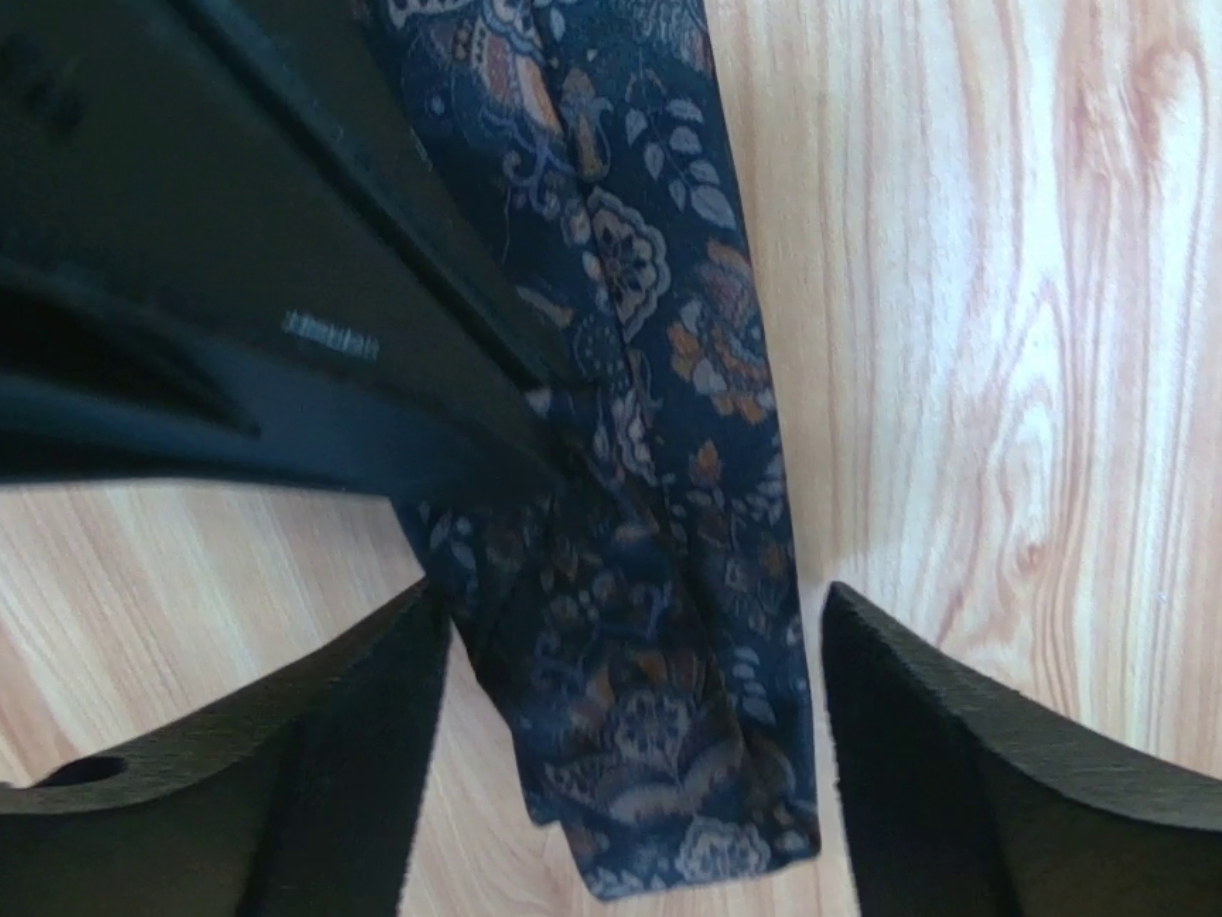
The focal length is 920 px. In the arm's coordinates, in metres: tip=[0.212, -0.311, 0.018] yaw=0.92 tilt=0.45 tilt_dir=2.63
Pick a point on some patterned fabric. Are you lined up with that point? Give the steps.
Patterned fabric: pixel (615, 585)
Where the gripper would land: (633, 603)
Offset right in the image ≈ -0.001 m
Offset up in the image ≈ 0.010 m
Image right, in the arm's axes = (cos(yaw), sin(yaw)) = (cos(0.92), sin(0.92)) = (0.606, 0.796)
Image up, in the arm's axes = (-sin(yaw), cos(yaw)) = (-0.796, 0.606)
Move = offset right × image right + offset up × image up = -0.001 × (0.606, 0.796) + 0.010 × (-0.796, 0.606) = (-0.009, 0.005) m
New position = tip + move = (0.212, -0.311) + (-0.009, 0.005) = (0.203, -0.306) m
Length of the move = √((-0.009)² + 0.005²) = 0.010 m
Lined up (within 0.02 m)? 0.010 < 0.02, so yes
